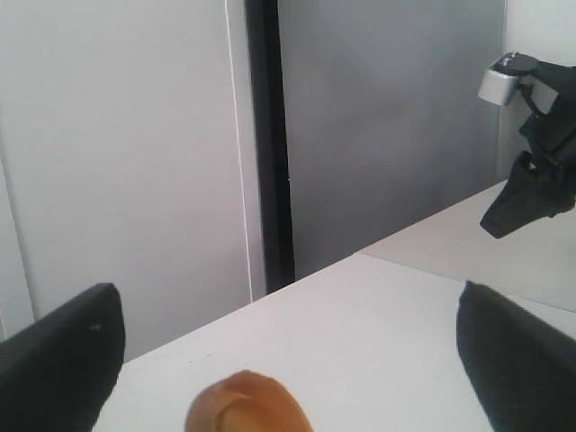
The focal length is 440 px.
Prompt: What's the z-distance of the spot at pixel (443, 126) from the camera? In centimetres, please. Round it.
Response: I'd estimate 163 centimetres.

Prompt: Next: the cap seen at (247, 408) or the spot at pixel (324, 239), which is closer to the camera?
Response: The cap seen at (247, 408) is closest.

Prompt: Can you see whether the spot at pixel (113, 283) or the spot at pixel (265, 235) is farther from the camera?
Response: I think the spot at pixel (265, 235).

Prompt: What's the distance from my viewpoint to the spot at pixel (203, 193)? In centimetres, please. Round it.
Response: The depth is 105 centimetres.

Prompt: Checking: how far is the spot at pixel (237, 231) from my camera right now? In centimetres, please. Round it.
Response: Close to 115 centimetres.

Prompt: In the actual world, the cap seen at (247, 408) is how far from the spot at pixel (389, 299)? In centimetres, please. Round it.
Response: Close to 63 centimetres.

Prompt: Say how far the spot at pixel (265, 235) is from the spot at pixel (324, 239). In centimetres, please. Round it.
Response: Just about 19 centimetres.

